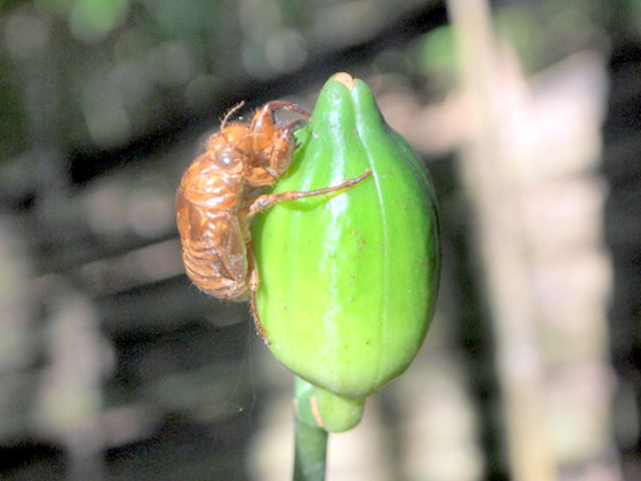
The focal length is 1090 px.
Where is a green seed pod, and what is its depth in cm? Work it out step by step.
Location: (350, 250)
Edges: (342, 394), (355, 82)
Apparent size = sqrt((355 - 342)^2 + (394 - 82)^2) = 312 px
True size ≈ 3.7 cm
Depth = focal length * true size / apparent size = 1090 * 3.7 / 312 = 12.9 cm
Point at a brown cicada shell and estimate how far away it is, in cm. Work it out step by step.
Location: (235, 199)
Edges: (203, 290), (273, 100)
Apparent size = sqrt((273 - 203)^2 + (290 - 100)^2) = 202 px
True size ≈ 2.6 cm
Depth = focal length * true size / apparent size = 1090 * 2.6 / 202 = 14.0 cm
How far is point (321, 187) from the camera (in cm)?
12.7
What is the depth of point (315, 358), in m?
0.131
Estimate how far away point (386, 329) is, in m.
0.129
